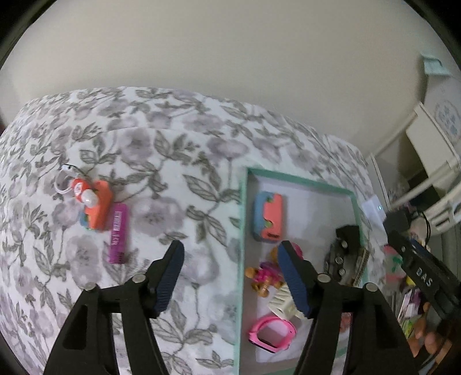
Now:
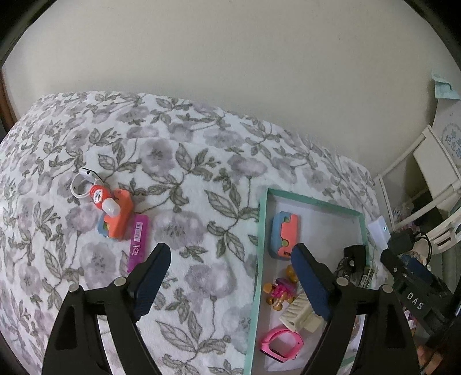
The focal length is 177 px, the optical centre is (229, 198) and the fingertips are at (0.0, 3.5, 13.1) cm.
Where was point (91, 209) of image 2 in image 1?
[74, 203]
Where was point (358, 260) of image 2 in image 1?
[351, 242]
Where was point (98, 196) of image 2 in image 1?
[78, 189]
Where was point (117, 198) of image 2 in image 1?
[97, 189]
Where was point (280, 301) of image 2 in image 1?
[266, 287]
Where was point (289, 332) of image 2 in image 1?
[279, 320]
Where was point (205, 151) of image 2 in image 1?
[183, 135]
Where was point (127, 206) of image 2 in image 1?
[106, 196]
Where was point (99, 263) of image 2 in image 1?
[83, 256]
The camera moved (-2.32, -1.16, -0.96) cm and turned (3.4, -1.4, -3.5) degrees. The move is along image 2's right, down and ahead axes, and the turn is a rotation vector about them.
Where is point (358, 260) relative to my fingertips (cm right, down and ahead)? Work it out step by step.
In image 1: (351, 242)
Lens distortion: too large to triangulate
Depth ≈ 23.9 cm
Right of the camera ≈ 22.8 cm
Down from the camera ≈ 11.1 cm
Offset = (right, down, depth) − fingertips = (22.8, 11.1, 23.9) − (0.0, 3.5, 13.1) = (22.8, 7.6, 10.8) cm
Between the fingers? no
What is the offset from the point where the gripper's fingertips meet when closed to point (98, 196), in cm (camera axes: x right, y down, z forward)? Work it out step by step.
In image 1: (78, 189)
Lens distortion: too large to triangulate
Depth ≈ 18.8 cm
Right of the camera ≈ -17.3 cm
Down from the camera ≈ -0.3 cm
Offset = (right, down, depth) − fingertips = (-17.3, -0.3, 18.8) − (0.0, 3.5, 13.1) = (-17.3, -3.8, 5.7) cm
Between the fingers? no
